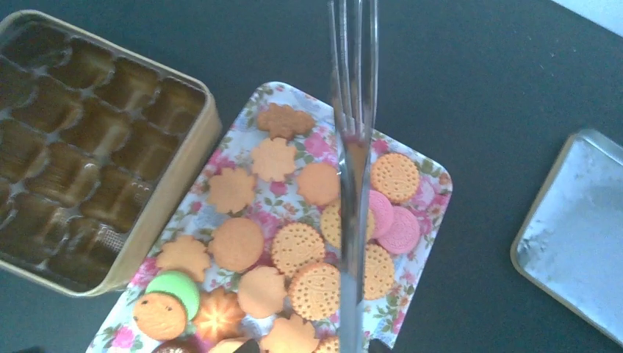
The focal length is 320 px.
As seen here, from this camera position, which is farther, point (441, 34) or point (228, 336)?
point (441, 34)

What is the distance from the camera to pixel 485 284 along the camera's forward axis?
0.298 metres

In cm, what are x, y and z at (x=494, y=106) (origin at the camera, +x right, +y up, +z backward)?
(20.9, 8.0, -35.5)

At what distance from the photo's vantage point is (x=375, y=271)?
27.7 centimetres

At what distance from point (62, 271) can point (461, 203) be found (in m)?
0.353

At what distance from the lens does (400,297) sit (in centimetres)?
27.9

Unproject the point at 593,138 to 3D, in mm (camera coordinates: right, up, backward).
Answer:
(316, 43, -348)

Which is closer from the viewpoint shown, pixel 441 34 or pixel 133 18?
pixel 133 18

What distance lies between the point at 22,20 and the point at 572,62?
22.70 inches

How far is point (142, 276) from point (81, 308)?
0.056 meters

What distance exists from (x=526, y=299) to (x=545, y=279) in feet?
0.092

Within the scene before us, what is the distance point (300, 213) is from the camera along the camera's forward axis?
0.294 meters

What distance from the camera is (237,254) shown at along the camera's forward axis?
26.0 cm

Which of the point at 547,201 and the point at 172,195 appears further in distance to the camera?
the point at 547,201

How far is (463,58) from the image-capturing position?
369 millimetres

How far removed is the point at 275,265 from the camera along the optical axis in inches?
10.70

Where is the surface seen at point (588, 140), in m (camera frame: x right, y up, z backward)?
(0.311, 0.041, -0.349)

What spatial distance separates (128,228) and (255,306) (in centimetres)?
12.2

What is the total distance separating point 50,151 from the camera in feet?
0.852

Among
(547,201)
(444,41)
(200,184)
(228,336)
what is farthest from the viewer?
(444,41)

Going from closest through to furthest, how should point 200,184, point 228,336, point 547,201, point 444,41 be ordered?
point 228,336, point 200,184, point 547,201, point 444,41

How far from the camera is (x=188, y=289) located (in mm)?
249

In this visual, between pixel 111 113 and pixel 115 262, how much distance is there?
0.132 meters
